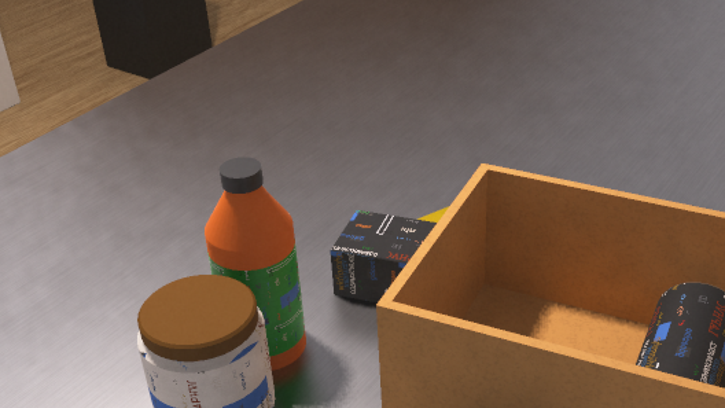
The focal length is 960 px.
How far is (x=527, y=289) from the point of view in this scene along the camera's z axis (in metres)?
0.817

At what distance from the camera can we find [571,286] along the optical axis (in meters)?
0.794

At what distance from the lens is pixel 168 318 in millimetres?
668

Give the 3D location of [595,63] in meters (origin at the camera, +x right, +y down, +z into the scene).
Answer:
(0.295, -0.178, 1.210)

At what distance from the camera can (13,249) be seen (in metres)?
0.924

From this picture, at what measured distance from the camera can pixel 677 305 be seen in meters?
0.684

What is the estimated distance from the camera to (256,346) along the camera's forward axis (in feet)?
2.198

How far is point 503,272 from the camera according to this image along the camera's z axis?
82.0cm

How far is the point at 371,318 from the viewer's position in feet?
2.656

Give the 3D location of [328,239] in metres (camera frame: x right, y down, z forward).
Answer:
(-0.032, 0.034, 0.911)

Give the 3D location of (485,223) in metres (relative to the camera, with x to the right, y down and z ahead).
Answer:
(0.103, 0.016, 0.799)

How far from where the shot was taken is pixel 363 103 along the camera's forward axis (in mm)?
1146
